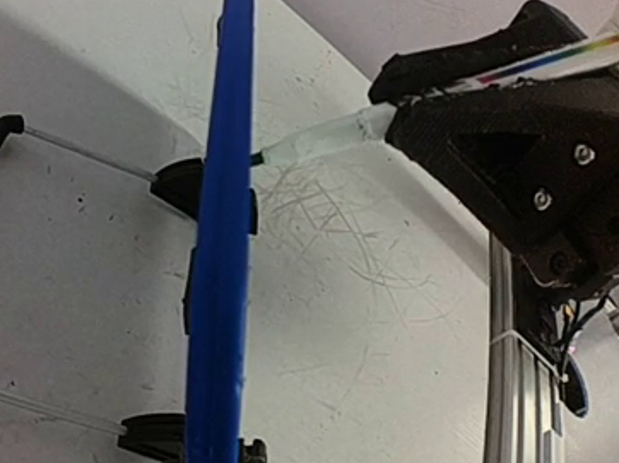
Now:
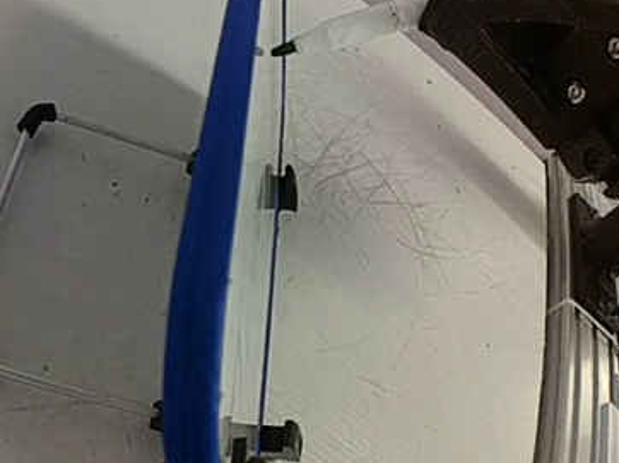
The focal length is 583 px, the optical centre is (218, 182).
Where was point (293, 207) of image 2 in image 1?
[253, 231]
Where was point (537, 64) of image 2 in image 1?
moved
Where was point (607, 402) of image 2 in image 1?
[550, 429]
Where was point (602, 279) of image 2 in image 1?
[543, 312]
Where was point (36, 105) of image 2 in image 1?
[4, 115]
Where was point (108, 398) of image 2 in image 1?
[75, 416]
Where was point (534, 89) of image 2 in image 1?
moved
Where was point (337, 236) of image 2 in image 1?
[293, 262]
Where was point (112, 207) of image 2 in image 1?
[77, 223]
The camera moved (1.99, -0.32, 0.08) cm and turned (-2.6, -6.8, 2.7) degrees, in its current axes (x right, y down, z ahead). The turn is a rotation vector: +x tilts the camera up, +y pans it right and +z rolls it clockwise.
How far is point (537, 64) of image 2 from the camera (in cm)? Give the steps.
In image 1: it moved, so can't triangulate
Estimated depth ≈ 16.3 cm
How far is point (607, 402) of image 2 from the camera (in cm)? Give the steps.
In image 1: (550, 429)
Lens distortion: too large to triangulate
Estimated depth ≈ 40.8 cm
